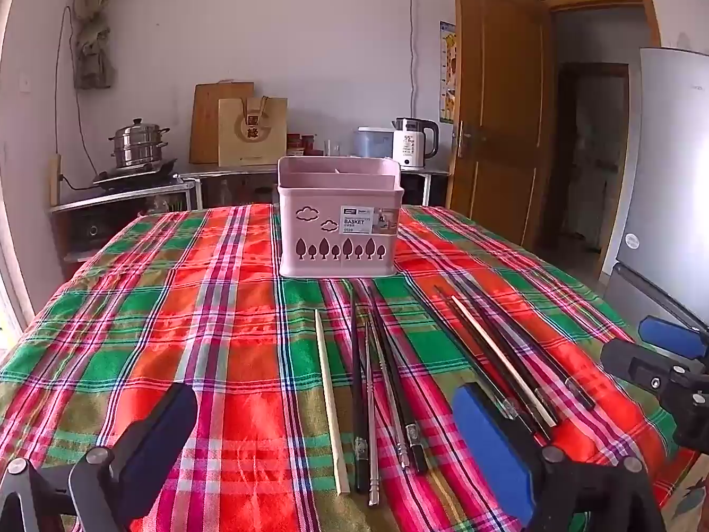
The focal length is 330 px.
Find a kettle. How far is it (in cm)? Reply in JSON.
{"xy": [408, 138], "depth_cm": 127.3}
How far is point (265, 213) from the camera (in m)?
0.656
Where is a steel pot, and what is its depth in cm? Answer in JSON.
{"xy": [139, 143], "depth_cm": 116.3}
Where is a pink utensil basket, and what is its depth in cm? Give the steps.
Position in the image: (340, 205)
Edges: (280, 217), (398, 217)
Span in the image = 398 - 280 = 118 px
Actual span ~ 13.8 cm
Depth = focal length * actual span / span in the image = 330 * 13.8 / 118 = 38.6 cm
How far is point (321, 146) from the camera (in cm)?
162.9
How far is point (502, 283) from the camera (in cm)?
38.7
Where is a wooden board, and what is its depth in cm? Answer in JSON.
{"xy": [204, 119], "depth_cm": 141.2}
